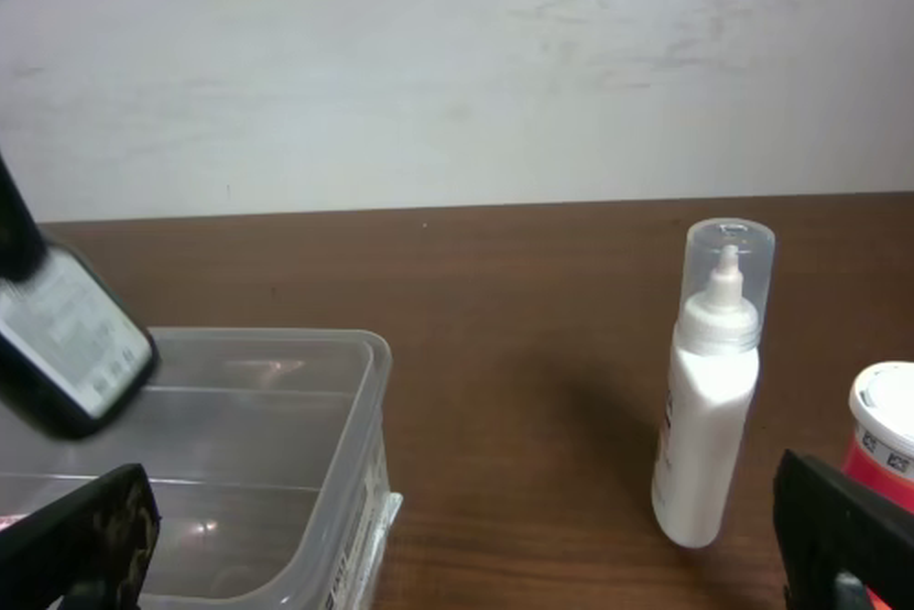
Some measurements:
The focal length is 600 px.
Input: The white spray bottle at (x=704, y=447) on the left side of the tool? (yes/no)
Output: No.
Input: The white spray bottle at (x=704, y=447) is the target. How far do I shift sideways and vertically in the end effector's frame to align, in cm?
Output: 10.3 to the right, 8.6 down
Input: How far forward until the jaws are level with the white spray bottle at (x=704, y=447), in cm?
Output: 11.3
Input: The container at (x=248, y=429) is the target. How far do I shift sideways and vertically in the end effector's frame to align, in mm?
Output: 100 to the left, 127 down
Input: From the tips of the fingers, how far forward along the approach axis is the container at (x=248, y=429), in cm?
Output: 17.4
